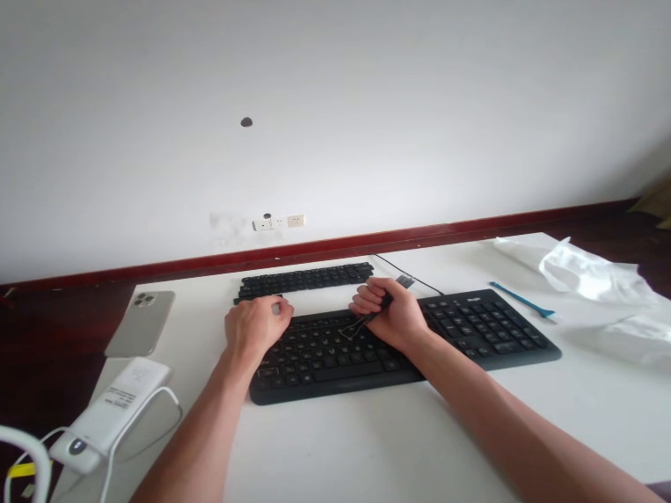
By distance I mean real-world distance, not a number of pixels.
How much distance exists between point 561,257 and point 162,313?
75.0 cm

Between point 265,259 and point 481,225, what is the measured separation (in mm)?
1226

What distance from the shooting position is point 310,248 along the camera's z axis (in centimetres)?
155.6

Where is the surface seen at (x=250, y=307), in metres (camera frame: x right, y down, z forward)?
(-0.129, 0.113, 0.396)

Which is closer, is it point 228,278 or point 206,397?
point 206,397

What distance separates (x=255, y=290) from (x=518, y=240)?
0.565 metres

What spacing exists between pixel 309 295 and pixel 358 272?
0.119m

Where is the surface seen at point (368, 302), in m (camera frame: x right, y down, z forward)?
(0.044, 0.098, 0.411)

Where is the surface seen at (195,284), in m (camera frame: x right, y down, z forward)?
(-0.287, 0.091, 0.513)

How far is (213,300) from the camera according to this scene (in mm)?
480

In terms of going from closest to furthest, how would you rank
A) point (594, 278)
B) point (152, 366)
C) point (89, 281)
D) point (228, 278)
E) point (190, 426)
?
point (190, 426)
point (152, 366)
point (228, 278)
point (594, 278)
point (89, 281)

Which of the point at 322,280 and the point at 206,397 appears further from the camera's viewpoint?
the point at 322,280

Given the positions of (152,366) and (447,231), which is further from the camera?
(447,231)

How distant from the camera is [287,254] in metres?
1.575

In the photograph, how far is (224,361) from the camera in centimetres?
33.8

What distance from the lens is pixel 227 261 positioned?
5.048 feet

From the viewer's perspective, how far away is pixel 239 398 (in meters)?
0.311

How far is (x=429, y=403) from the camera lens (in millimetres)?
365

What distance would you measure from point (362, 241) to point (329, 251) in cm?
19.6

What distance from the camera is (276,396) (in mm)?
349

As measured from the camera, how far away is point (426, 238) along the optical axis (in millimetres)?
1670

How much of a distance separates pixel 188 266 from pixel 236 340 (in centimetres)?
132.0

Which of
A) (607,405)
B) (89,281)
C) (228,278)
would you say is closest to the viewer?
(607,405)
